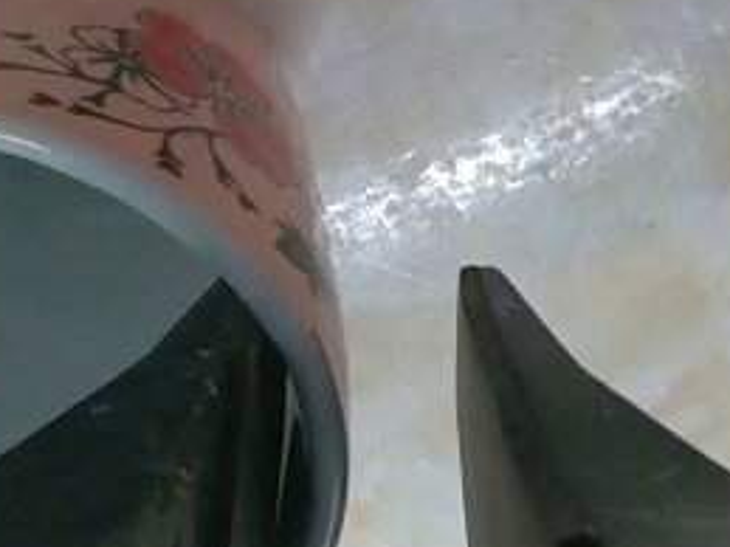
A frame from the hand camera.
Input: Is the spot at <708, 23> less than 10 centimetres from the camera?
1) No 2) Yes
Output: 1
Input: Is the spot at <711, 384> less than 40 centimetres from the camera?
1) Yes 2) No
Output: 1
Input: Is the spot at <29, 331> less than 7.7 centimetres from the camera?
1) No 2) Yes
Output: 1
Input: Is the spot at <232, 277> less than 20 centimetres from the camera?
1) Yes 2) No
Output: 1
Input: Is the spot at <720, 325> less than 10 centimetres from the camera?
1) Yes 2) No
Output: 2
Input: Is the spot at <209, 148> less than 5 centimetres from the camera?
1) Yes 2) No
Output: 2
